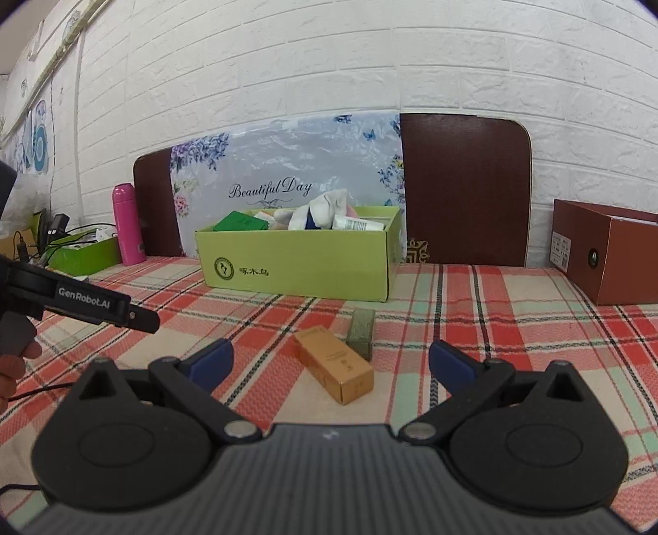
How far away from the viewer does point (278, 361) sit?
10.45 inches

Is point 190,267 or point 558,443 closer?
point 558,443

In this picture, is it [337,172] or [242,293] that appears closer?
[242,293]

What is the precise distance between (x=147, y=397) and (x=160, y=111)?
0.734 metres

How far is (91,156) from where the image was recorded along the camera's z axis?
702 millimetres

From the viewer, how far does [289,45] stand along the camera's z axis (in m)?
0.456

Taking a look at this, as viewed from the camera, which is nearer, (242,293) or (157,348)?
(157,348)

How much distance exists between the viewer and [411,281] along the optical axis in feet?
1.340

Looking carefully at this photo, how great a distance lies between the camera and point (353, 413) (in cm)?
20.3

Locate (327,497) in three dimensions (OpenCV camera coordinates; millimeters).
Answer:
(0, 37, 39)

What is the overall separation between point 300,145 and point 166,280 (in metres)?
0.329

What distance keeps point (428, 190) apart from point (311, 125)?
0.220 meters

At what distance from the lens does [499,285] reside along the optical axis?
35.9cm

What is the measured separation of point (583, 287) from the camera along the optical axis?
0.303 meters

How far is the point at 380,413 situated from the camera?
200 millimetres

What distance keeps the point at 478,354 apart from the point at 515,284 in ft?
0.541

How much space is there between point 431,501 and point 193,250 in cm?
68.0

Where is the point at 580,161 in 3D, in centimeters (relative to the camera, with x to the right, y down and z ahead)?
(42.8, -18.0, 36.8)

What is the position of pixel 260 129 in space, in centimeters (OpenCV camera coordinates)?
(-12.4, -24.5, 50.3)

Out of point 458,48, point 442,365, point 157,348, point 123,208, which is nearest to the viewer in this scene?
point 442,365

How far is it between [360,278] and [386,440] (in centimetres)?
30.6

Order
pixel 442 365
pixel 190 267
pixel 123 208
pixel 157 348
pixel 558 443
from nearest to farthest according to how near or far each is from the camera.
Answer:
pixel 558 443 < pixel 442 365 < pixel 157 348 < pixel 190 267 < pixel 123 208

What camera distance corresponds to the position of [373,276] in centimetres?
35.1
